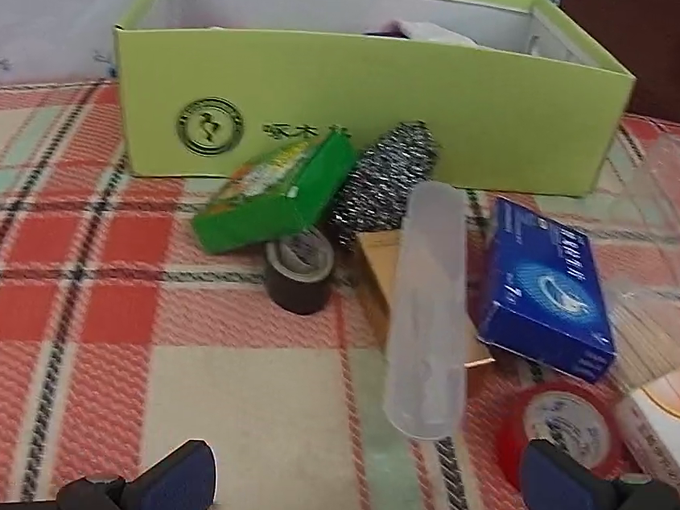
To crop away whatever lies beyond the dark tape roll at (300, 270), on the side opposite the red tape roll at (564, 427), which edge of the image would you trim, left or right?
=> left
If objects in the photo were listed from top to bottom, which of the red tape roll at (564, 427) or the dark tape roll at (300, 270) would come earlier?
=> the dark tape roll
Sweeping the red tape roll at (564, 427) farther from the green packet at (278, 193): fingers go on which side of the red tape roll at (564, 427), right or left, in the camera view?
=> left
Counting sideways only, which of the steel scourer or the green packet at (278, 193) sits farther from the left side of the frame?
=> the steel scourer
